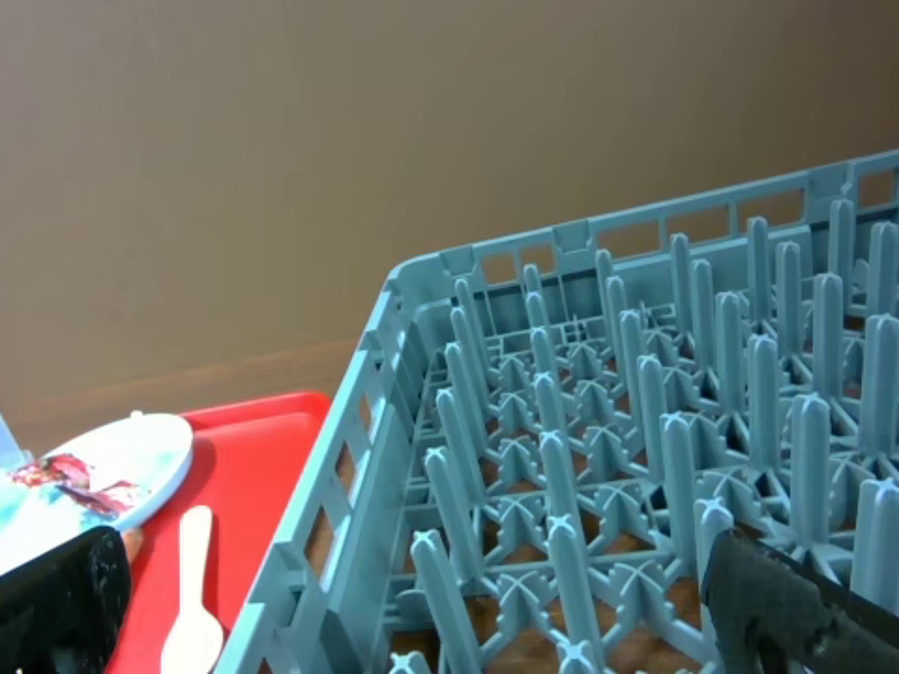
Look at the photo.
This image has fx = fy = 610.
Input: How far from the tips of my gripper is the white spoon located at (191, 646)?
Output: Distance is 11.3 inches.
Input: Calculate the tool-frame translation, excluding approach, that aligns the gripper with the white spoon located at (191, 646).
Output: In the gripper frame, pointing the fingers straight at the white spoon located at (191, 646) calls for a shift of 4.8 inches to the left and 8.4 inches down.
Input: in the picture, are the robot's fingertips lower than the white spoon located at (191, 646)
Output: No.
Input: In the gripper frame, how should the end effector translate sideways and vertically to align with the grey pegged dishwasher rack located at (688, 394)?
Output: The gripper should go 6.8 inches to the right and 4.9 inches down.
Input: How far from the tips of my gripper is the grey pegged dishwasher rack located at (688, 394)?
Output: Distance is 13.4 inches.
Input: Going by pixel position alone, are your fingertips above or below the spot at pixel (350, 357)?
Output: In the image, the fingertips are below the spot at pixel (350, 357).
